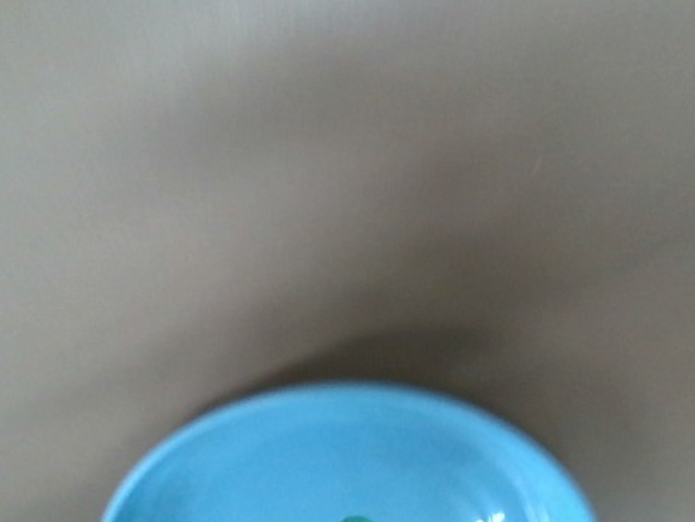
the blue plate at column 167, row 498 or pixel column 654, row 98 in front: pixel column 654, row 98
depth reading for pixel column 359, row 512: 253 millimetres
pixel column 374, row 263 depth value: 229 millimetres
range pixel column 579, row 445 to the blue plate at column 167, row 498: 160 millimetres
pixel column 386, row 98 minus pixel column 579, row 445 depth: -39 millimetres
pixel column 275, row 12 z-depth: 204 millimetres
